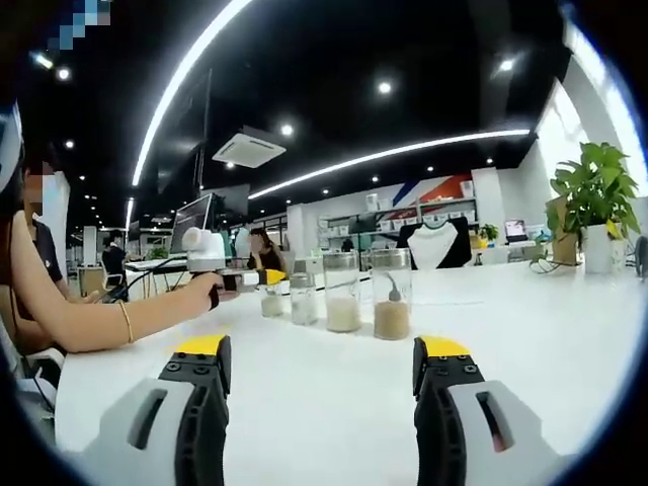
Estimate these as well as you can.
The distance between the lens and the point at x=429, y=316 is 32.4 cm.
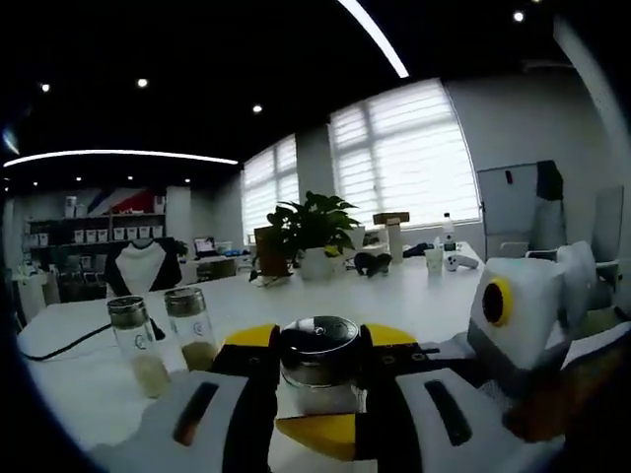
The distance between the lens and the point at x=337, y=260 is 83.2 cm.
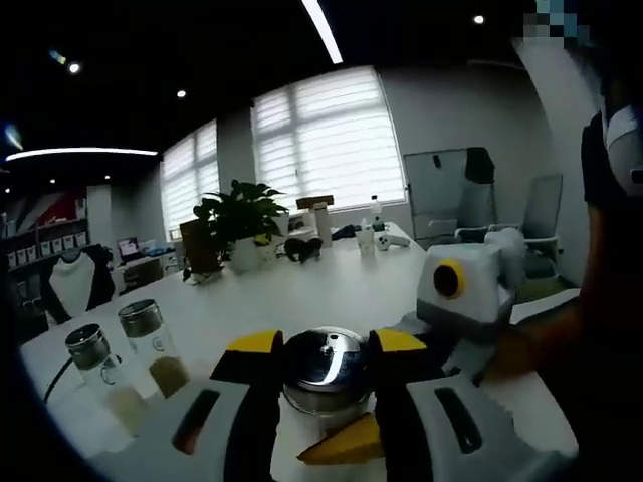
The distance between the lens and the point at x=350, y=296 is 42.7 cm.
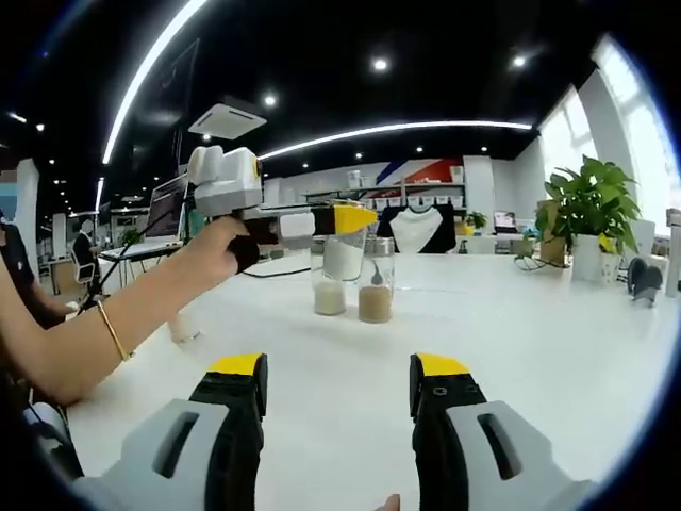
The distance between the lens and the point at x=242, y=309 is 38.5 cm.
